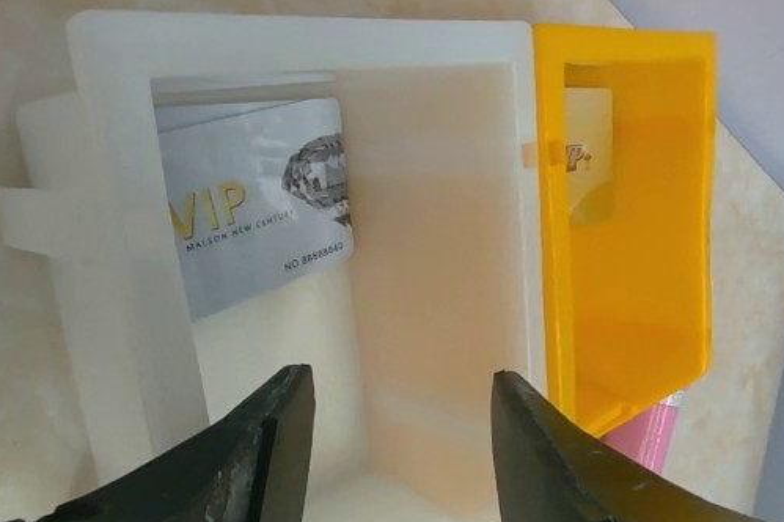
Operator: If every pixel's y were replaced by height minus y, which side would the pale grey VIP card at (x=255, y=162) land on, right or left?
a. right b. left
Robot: b
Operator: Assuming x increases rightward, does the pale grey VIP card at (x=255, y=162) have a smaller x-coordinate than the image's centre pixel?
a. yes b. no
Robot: a
